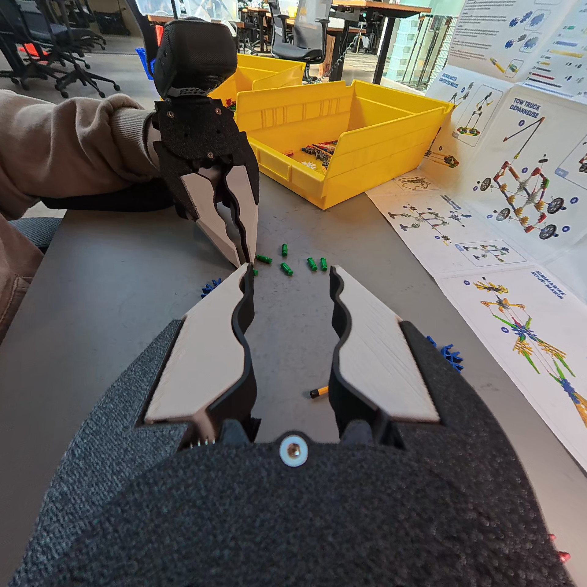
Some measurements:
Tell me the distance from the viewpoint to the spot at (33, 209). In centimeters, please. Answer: That's 53.4 cm.
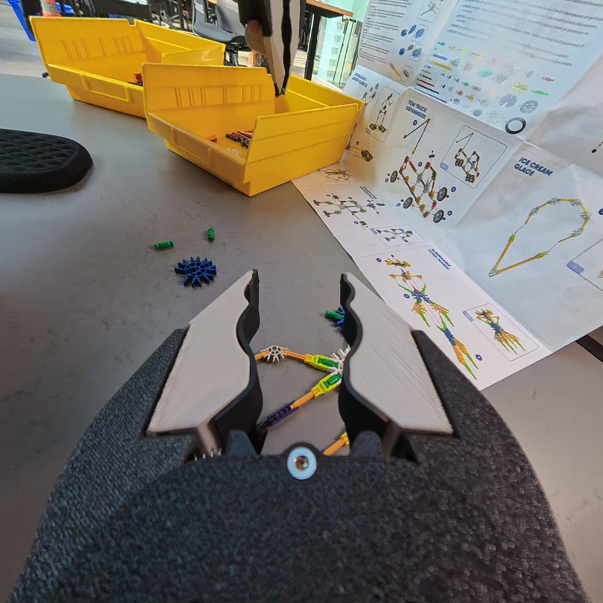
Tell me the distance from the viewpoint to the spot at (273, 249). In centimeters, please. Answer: That's 29.7 cm.
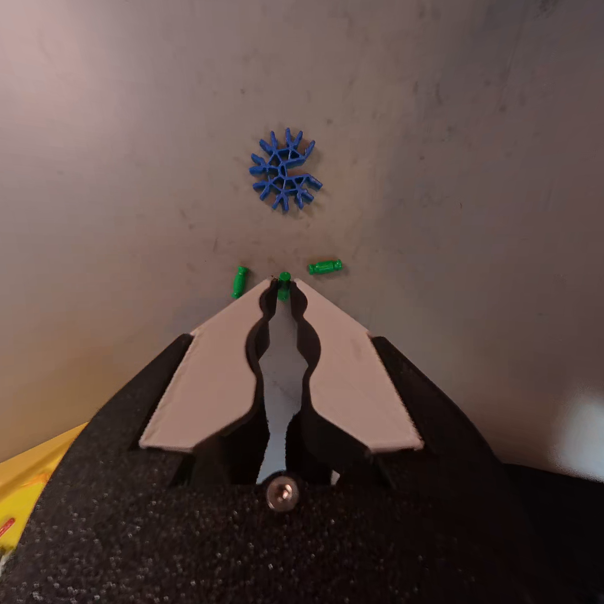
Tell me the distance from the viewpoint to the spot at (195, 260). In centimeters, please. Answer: That's 15.4 cm.
